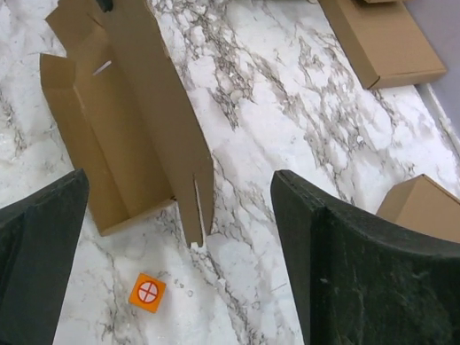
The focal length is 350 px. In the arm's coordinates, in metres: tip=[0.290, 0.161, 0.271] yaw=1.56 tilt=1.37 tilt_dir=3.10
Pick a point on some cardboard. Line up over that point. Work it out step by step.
Cardboard: at (417, 203)
Spot straight below the gripper: (142, 262)
Offset right in the image ≈ 0.311 m
Offset up in the image ≈ 0.062 m
Image right, in the arm's axes = (cos(yaw), sin(yaw)) = (cos(1.56), sin(1.56)) = (0.011, 1.000)
Image up, in the arm's axes = (-sin(yaw), cos(yaw)) = (-1.000, 0.011)
Move = offset right × image right + offset up × image up = 0.311 × (0.011, 1.000) + 0.062 × (-1.000, 0.011) = (-0.059, 0.312) m
Target = tip + move = (0.290, 0.161) + (-0.059, 0.312) = (0.231, 0.473) m
Length of the move = √((-0.059)² + 0.312²) = 0.318 m
Lined up to begin with (within 0.02 m)? 0.318 ≥ 0.02, so no
